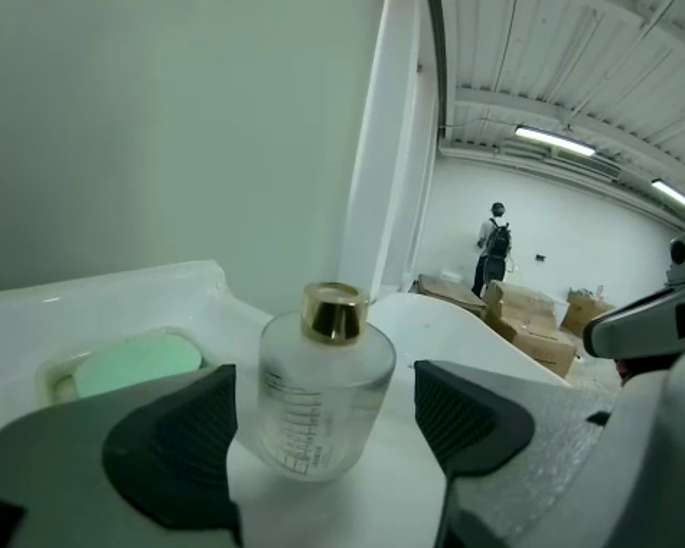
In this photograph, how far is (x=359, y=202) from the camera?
1034 mm

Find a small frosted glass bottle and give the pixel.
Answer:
(323, 390)

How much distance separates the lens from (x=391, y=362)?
9.9 centimetres

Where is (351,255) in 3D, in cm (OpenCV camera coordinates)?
(4.4, -9.1, 109.9)

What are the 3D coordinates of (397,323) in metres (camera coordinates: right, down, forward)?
(0.338, 0.308, 1.315)

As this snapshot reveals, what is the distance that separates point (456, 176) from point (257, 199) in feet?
14.15

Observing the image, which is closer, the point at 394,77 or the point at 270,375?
the point at 270,375

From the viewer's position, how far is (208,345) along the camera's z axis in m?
0.16

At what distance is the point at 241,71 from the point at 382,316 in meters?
1.15

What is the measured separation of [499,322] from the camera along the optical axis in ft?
4.85

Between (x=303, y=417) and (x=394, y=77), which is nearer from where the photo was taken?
(x=303, y=417)

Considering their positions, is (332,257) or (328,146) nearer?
(328,146)

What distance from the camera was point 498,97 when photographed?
2023 millimetres

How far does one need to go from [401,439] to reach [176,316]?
0.697 feet

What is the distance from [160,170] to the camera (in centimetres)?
25.2

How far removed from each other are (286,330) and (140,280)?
18.0cm

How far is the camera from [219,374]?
6.8cm

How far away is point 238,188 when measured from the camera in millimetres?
412
